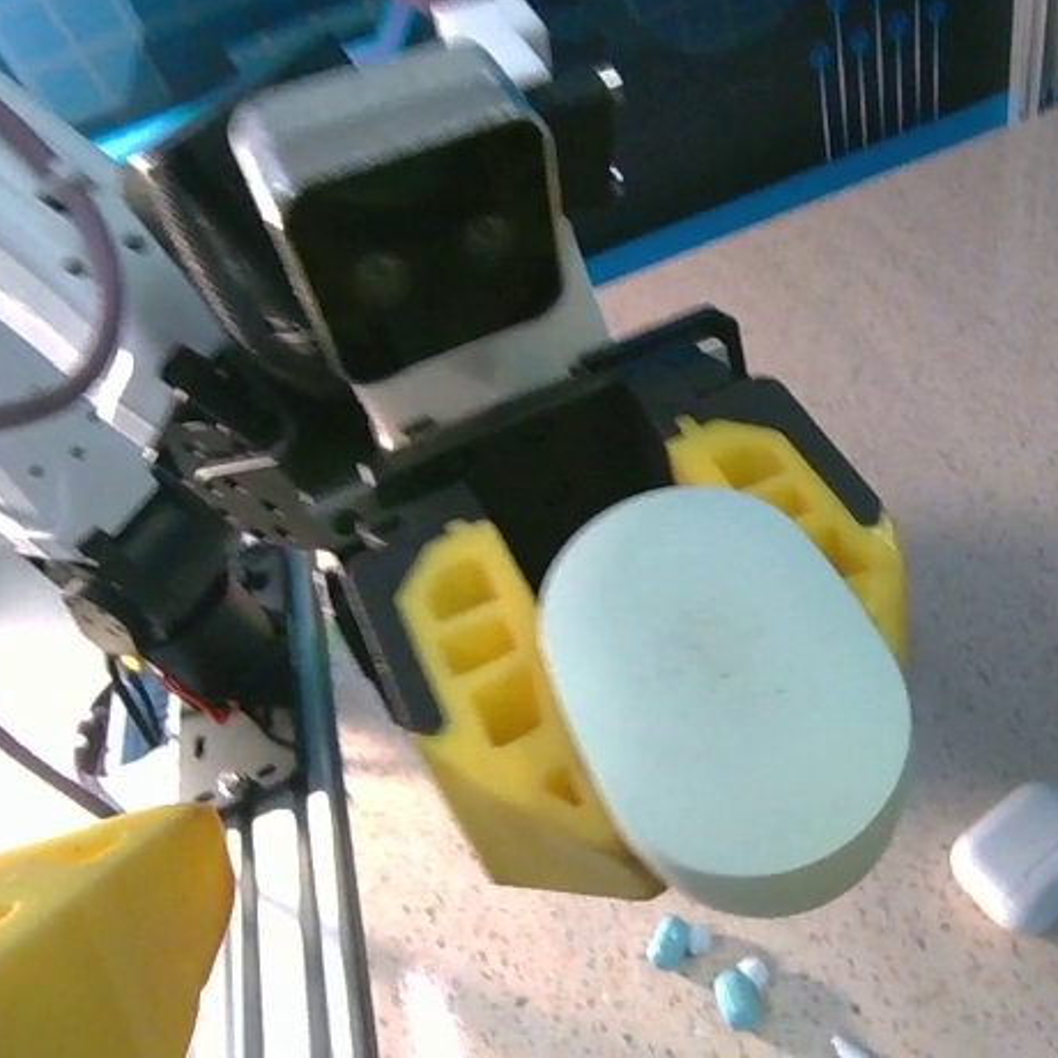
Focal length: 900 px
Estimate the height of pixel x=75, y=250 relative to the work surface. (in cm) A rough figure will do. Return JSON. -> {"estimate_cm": 30}
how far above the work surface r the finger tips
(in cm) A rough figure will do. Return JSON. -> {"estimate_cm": 30}
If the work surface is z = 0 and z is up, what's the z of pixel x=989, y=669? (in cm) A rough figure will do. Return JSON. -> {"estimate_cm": 0}
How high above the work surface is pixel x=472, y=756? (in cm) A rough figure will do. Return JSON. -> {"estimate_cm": 28}
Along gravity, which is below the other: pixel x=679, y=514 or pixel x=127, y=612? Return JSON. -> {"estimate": "pixel x=127, y=612"}
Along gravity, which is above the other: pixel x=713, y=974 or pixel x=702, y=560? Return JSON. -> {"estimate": "pixel x=702, y=560"}
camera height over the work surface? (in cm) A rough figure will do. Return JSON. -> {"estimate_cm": 39}
